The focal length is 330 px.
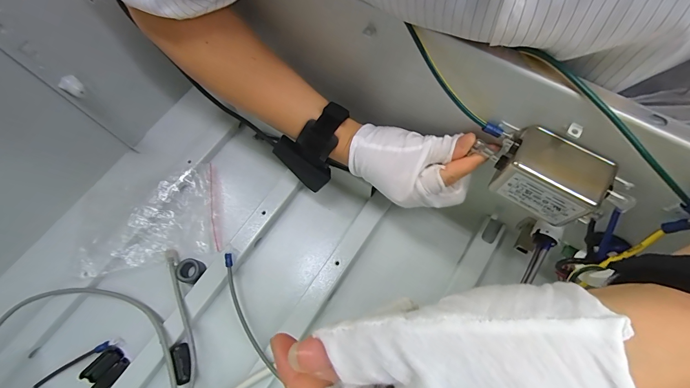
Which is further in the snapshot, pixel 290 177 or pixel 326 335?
pixel 290 177

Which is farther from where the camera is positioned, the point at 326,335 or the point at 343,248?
the point at 343,248

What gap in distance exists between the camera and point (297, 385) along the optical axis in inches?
5.02

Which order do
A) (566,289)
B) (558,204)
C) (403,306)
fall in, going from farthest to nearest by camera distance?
(558,204)
(403,306)
(566,289)

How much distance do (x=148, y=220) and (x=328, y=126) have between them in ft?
0.881

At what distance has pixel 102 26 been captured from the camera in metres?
0.370

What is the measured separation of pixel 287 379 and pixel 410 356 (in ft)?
0.179

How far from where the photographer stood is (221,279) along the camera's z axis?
14.90 inches

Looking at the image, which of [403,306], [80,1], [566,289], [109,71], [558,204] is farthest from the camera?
[109,71]

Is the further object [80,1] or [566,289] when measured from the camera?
[80,1]

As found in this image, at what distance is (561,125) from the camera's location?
0.227m

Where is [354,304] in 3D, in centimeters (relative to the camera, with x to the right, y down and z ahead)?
(1.1, 12.6, 37.3)

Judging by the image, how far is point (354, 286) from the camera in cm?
37.9

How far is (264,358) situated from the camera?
33.9cm

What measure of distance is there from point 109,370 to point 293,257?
0.231 meters

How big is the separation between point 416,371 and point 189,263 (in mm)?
350

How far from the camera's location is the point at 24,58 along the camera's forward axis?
0.311 metres

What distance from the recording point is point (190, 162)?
43.6cm

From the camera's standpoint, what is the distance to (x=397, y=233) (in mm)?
402

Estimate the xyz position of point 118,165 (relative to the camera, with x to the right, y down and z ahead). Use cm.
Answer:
(-31.9, -4.1, 46.0)

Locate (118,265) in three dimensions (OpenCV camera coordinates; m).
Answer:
(-0.275, 0.087, 0.396)

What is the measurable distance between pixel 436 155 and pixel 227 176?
0.278 m

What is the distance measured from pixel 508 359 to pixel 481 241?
0.300m
